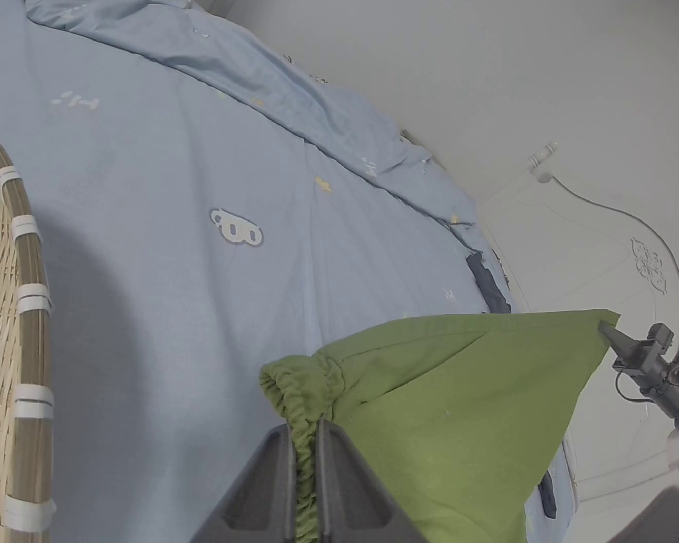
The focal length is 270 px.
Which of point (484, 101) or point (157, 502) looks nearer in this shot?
point (157, 502)

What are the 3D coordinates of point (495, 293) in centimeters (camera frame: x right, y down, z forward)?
(41.3, 5.2, 66.0)

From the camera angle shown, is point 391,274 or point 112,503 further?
point 391,274

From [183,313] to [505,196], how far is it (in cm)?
146.0

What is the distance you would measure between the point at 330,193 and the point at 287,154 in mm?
82

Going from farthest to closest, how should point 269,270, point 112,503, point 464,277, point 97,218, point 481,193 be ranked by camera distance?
point 481,193
point 464,277
point 269,270
point 97,218
point 112,503

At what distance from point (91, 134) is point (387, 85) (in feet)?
5.001

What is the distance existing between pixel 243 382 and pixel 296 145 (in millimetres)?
360

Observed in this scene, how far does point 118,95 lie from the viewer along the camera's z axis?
200 mm

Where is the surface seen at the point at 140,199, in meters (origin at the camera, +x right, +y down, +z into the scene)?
(-0.149, -0.058, 0.166)

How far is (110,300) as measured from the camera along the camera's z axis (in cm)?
11.9

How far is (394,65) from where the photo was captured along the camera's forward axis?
121.1 cm

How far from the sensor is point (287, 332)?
198 mm

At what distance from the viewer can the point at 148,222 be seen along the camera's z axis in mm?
163

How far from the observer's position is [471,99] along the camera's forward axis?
138.3cm

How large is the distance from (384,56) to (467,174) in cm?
78.6

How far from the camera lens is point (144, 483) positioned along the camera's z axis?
0.275 ft

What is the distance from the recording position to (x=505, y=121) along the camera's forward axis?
138.5cm

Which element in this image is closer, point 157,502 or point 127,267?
point 157,502

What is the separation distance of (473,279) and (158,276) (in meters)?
0.711

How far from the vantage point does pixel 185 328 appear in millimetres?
145

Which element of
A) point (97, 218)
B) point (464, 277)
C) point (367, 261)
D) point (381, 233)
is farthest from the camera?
point (464, 277)

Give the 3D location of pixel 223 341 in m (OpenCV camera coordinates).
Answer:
(-0.075, 0.045, 0.158)
